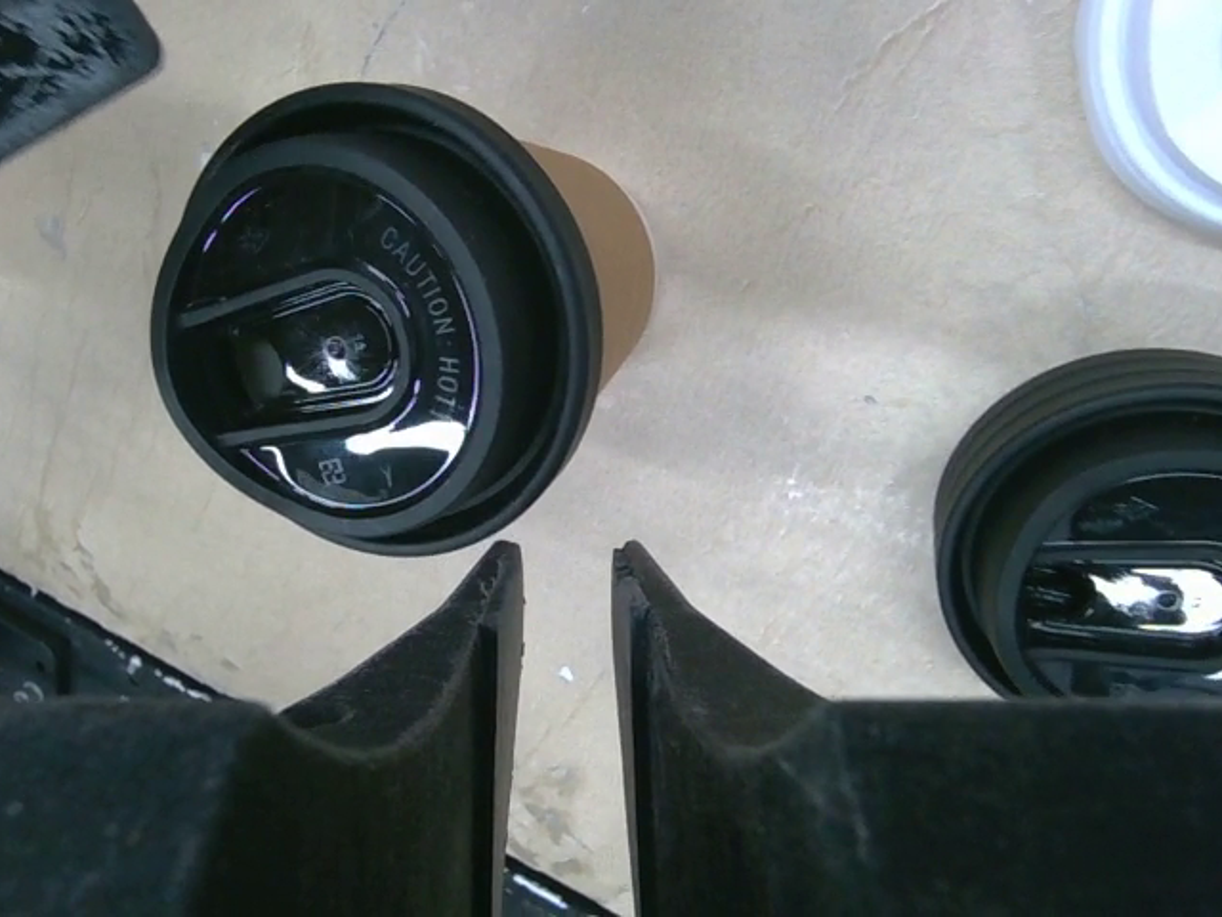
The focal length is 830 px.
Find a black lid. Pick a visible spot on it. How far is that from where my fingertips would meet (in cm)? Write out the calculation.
Where the fingertips would meet: pixel (565, 557), depth ≈ 15.0 cm
Black lid: pixel (377, 297), depth ≈ 13.8 cm
Forward = object depth - fingertip depth = 13.8 - 15.0 = -1.2 cm
Right of the fingertips ≈ -3.1 cm
Down from the fingertips ≈ -4.4 cm
Straight-line distance = √(forward² + right² + down²) = √((-1.2)² + (-3.1)² + (-4.4)²) = 5.5 cm
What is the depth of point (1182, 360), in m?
0.181
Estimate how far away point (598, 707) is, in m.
0.290
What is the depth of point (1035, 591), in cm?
17.9
